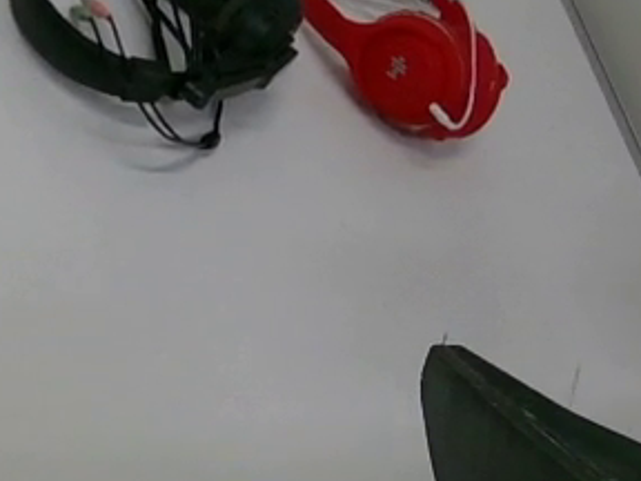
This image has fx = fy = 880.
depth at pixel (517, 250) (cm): 73.0
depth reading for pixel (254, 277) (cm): 54.8
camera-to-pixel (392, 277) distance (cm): 62.4
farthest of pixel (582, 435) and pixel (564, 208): pixel (564, 208)
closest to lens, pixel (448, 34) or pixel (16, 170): pixel (16, 170)
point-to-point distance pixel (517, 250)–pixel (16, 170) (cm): 41.7
